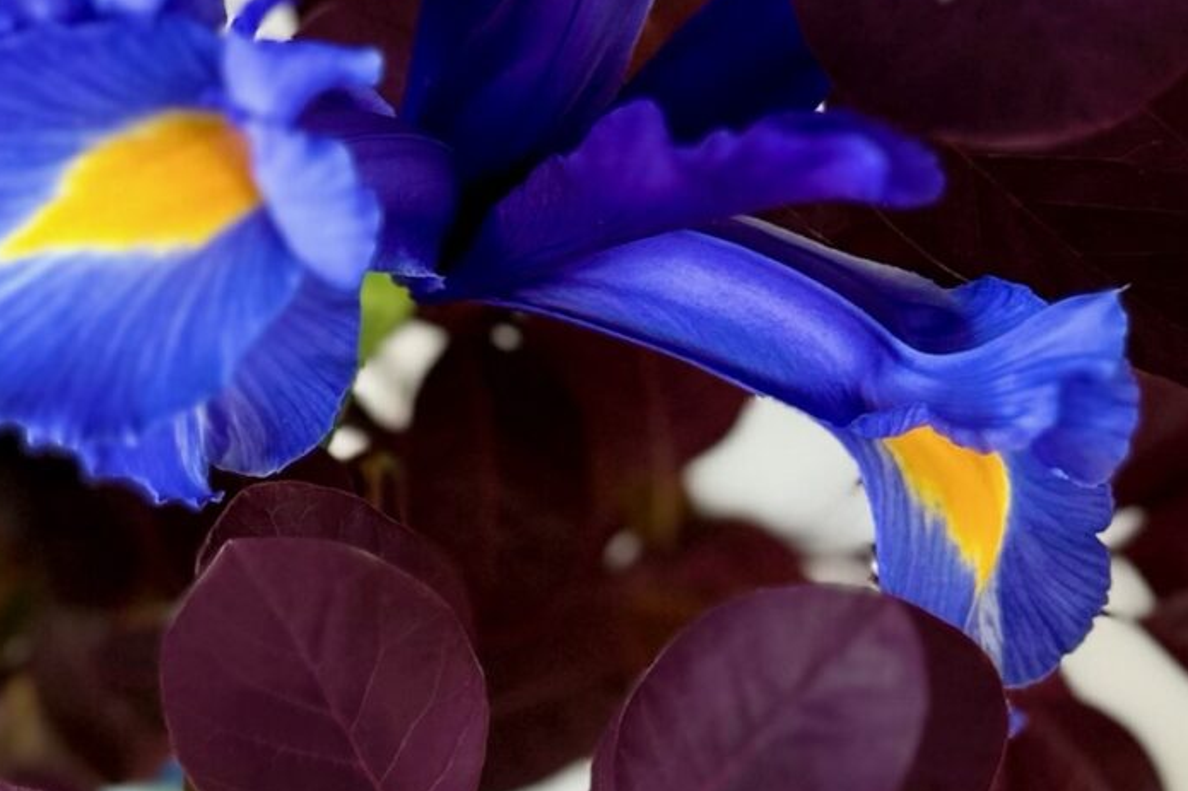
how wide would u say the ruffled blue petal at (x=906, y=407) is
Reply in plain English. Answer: Maybe 0.032 meters.
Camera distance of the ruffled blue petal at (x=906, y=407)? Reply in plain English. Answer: I'd say 0.432 meters.
